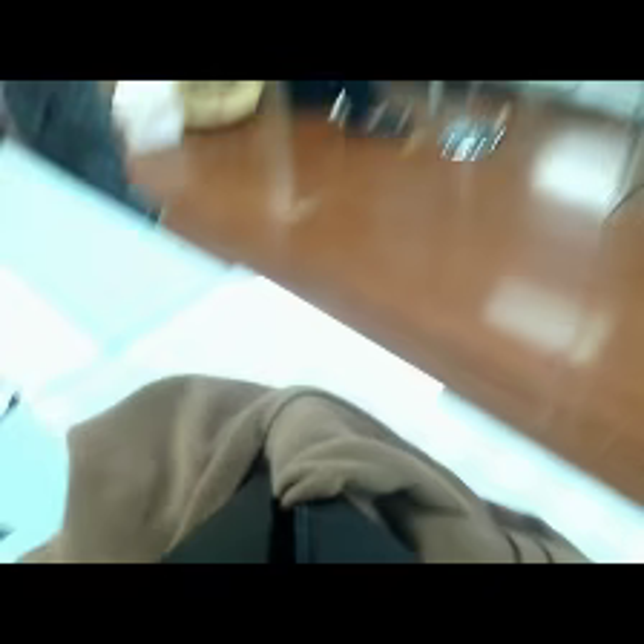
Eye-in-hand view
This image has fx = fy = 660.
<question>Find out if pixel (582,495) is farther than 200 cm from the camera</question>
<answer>nope</answer>
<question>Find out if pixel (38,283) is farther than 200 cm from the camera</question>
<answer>nope</answer>
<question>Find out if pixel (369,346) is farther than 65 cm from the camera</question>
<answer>yep</answer>
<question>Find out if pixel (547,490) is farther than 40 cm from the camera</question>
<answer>yep</answer>
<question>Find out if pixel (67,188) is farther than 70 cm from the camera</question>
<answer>yep</answer>
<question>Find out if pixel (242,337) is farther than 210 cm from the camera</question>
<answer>nope</answer>
